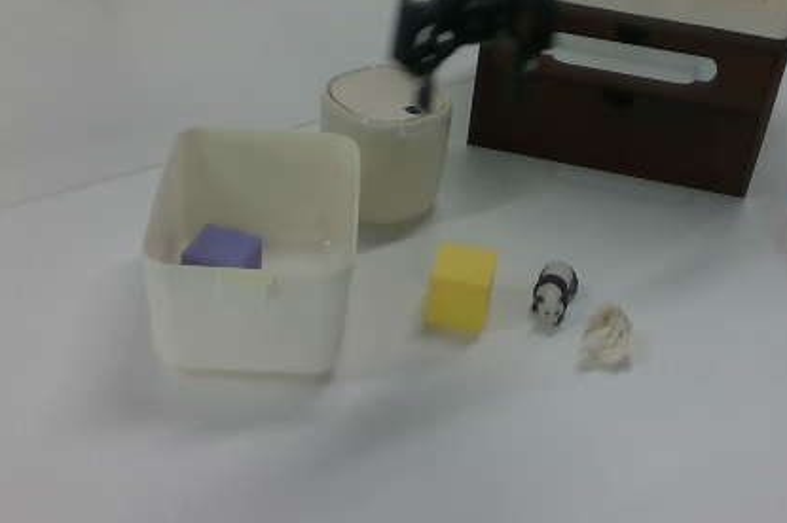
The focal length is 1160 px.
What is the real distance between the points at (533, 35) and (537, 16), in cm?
2.0
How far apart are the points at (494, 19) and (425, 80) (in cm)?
7.6
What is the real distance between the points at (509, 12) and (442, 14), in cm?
5.8
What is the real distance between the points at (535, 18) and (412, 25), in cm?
13.1
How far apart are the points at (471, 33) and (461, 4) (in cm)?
2.6
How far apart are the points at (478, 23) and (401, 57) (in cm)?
7.0
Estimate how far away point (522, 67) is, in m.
1.01
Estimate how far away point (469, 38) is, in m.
0.97
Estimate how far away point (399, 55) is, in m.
0.96
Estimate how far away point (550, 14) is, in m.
0.99
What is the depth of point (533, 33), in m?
1.02
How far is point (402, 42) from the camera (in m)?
0.96
